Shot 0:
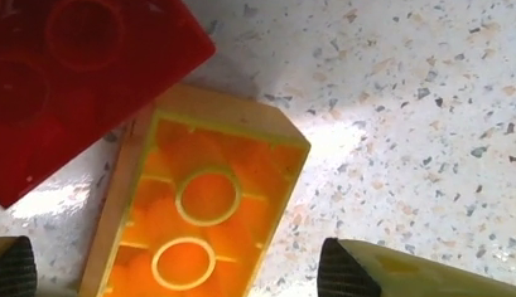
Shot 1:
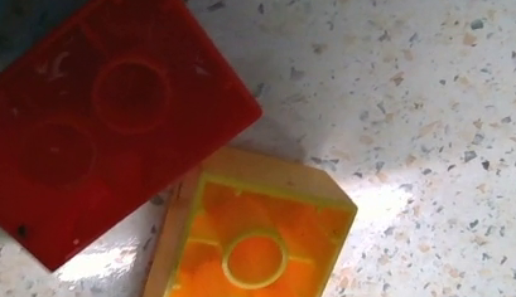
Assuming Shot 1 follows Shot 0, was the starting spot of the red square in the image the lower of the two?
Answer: No
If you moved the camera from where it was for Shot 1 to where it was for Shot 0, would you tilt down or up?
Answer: Down
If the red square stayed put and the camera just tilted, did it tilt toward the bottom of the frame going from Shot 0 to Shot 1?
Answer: No
